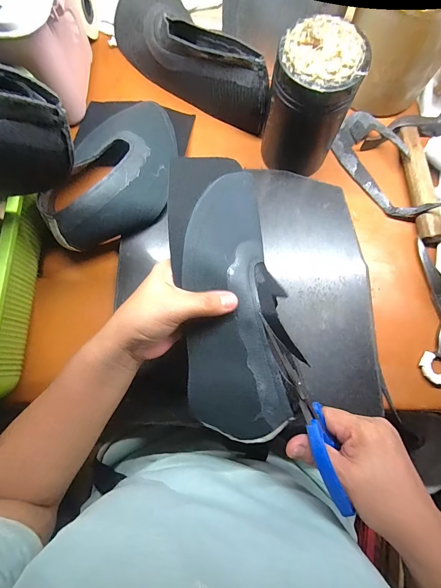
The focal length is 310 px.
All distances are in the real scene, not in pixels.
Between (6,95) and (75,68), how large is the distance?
28.5 cm

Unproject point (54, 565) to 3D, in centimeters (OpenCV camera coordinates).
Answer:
(-11.2, 18.3, 20.6)

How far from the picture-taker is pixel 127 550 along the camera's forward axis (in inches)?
8.61

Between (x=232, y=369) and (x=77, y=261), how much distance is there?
0.27 m

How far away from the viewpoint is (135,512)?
0.830 ft

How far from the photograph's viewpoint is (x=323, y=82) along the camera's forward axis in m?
0.30

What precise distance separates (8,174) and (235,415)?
29.1cm

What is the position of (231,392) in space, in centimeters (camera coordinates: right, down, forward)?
(1.0, 9.0, 28.0)

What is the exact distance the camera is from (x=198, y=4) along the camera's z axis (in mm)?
491

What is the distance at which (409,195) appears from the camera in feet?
1.37

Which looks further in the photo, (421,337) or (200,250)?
(421,337)

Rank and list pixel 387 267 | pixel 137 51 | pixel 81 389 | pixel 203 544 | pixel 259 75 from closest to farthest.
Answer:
pixel 203 544
pixel 81 389
pixel 259 75
pixel 387 267
pixel 137 51

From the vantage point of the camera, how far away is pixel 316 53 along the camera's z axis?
0.984 feet

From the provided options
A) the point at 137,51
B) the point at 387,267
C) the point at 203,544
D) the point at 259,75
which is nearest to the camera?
the point at 203,544

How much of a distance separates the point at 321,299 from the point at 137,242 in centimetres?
24.6

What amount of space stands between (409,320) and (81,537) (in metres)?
0.41

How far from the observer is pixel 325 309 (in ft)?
1.22

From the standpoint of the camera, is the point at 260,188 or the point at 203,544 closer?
the point at 203,544

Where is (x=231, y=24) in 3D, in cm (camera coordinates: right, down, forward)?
(1.5, -37.8, 42.8)

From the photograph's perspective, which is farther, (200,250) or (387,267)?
(387,267)

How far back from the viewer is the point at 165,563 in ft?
0.70

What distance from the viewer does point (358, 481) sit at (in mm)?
248

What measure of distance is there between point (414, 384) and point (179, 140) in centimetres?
44.2
